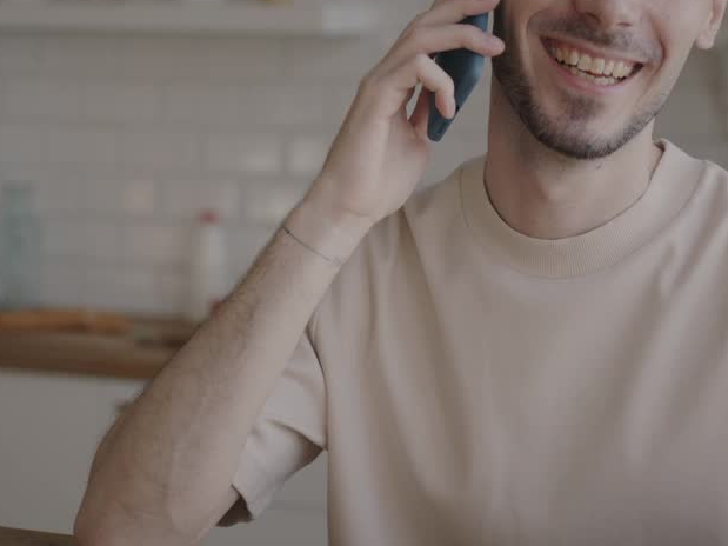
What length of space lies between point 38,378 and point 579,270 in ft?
6.45

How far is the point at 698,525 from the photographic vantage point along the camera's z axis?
5.59 ft

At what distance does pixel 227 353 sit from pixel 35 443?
77.5 inches

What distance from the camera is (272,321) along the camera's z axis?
1676 mm

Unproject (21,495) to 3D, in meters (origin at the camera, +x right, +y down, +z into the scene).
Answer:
(-0.78, 0.51, 3.58)

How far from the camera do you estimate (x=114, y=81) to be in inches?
159

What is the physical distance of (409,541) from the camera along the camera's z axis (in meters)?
1.83

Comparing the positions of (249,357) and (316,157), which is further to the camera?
(316,157)

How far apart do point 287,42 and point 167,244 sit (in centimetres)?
61

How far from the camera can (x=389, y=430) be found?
1.85 metres

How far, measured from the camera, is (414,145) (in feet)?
5.95

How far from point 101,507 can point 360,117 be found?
0.51 m

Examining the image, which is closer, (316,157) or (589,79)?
(589,79)

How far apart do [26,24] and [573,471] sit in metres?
2.50

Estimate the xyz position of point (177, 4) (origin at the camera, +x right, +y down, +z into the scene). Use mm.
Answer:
(-461, -664, 3856)

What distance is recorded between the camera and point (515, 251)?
1827mm

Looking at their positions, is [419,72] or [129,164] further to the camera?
[129,164]

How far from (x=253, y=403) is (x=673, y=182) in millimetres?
557

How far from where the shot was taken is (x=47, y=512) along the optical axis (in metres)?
3.57

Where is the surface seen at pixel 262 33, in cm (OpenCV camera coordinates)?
(-25, -60, 390)

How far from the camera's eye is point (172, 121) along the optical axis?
13.2 feet
